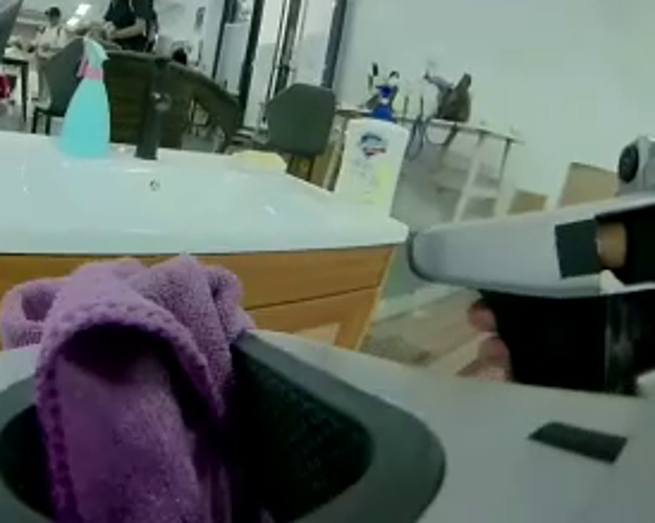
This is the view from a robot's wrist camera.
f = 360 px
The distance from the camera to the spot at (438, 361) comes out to 1.39 metres.
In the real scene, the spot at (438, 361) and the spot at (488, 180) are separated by 1.24 metres, point to point.
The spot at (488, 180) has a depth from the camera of 2.18 metres.
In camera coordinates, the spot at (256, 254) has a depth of 0.40 metres.
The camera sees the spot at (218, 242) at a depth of 0.35 metres.
